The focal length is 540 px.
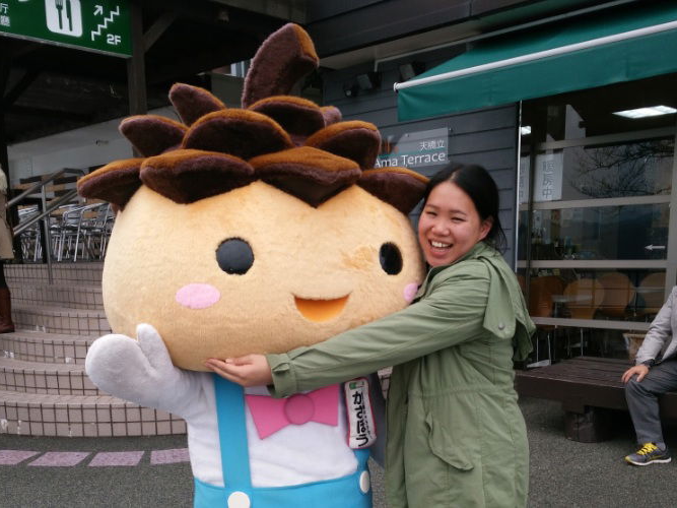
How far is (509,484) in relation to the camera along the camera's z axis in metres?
1.58

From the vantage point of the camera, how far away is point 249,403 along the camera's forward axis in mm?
1647

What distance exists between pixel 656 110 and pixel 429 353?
506cm

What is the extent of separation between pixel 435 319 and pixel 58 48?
7.34 meters

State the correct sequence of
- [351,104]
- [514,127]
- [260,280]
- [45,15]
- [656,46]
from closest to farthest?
[260,280]
[656,46]
[45,15]
[514,127]
[351,104]

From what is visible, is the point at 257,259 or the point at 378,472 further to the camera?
the point at 378,472

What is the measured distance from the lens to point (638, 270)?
5589 millimetres

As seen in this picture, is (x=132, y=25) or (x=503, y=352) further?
(x=132, y=25)

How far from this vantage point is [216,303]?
1455 millimetres

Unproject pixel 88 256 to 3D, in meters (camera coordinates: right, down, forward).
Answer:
(-4.73, 0.05, 10.22)

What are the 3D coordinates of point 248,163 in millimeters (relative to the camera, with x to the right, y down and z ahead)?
(-256, -257, 1533)

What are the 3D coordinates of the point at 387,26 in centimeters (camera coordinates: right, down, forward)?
(52, -240, 575)

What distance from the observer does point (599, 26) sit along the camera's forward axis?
14.7 feet

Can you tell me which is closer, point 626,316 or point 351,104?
point 626,316

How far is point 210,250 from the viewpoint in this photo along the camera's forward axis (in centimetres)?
147

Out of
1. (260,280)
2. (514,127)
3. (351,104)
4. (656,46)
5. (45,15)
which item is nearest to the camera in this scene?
(260,280)

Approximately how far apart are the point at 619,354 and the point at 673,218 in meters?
1.52

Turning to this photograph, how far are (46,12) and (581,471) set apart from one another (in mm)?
5573

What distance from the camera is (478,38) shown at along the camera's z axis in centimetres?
545

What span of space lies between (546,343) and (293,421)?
5.24 metres

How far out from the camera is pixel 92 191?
1598 millimetres

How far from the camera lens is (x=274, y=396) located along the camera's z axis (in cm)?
144

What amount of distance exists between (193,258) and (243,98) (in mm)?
625
